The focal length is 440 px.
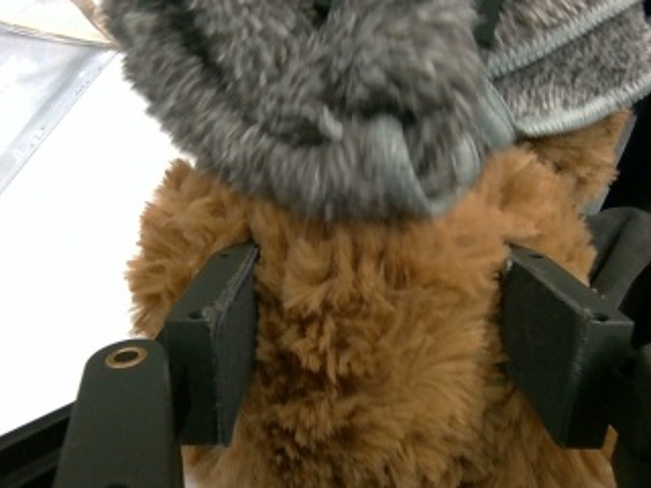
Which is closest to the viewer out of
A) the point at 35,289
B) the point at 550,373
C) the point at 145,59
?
the point at 550,373

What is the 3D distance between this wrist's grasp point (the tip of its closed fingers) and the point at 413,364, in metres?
0.035

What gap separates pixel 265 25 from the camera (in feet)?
0.292

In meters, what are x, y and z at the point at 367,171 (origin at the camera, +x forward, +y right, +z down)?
(0.085, 0.008, -0.014)

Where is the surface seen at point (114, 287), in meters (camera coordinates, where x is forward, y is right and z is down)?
(0.210, -0.099, 0.021)

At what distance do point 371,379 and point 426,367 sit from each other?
0.011 meters

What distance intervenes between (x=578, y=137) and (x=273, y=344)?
4.05 inches

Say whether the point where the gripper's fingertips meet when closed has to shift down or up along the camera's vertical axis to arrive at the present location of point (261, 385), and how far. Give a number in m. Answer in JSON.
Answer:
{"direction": "down", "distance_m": 0.020}

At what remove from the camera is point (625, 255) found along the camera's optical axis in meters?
0.332

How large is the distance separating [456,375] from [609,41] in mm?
99

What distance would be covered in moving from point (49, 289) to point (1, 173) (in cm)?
8.6

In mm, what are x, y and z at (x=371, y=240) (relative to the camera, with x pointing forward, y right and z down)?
(81, 8, -1)

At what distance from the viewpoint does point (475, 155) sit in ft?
0.262

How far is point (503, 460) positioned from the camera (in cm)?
8.5

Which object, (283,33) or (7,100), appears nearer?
(283,33)

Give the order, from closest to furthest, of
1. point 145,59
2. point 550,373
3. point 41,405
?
point 550,373 → point 145,59 → point 41,405

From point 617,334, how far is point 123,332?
0.623 ft

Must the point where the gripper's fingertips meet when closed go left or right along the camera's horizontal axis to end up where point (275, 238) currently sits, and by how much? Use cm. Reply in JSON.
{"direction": "left", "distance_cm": 2.2}

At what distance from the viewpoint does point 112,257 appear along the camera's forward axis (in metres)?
0.219

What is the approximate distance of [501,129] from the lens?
94 millimetres

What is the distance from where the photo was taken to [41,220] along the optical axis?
0.757ft

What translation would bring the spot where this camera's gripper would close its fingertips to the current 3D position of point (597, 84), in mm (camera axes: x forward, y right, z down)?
(5, 62, -51)

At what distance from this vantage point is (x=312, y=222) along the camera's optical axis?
0.272ft

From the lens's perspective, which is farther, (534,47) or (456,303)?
(534,47)

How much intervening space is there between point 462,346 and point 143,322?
64mm

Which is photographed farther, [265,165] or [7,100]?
[7,100]

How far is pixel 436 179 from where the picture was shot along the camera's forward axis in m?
0.085
